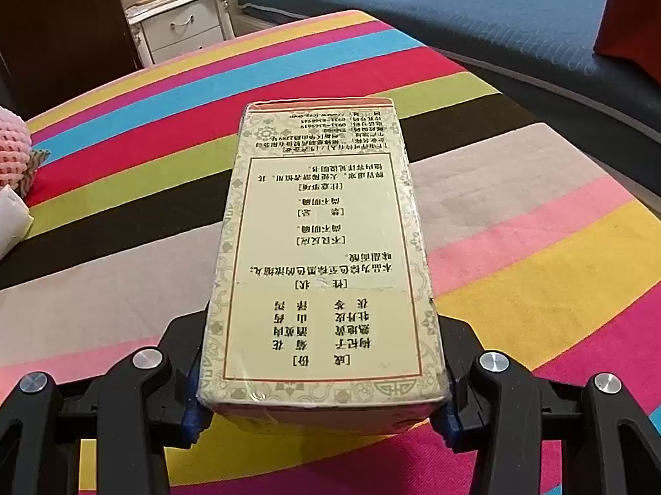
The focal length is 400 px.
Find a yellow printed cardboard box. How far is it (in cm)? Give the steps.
Position in the image: (325, 258)
Opposite edges: (217, 258), (428, 266)
Apparent size = sqrt((428 - 217)**2 + (266 - 258)**2) = 211 px
Real size ~ 5.0 cm
Depth = focal length * real size / apparent size = 400 * 5.0 / 211 = 9.5 cm
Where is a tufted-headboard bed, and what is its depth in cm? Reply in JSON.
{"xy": [539, 20], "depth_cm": 70.2}
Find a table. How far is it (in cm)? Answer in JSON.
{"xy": [552, 466], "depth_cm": 8.6}
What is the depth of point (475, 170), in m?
0.201
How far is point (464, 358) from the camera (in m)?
0.080
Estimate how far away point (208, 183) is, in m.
0.235
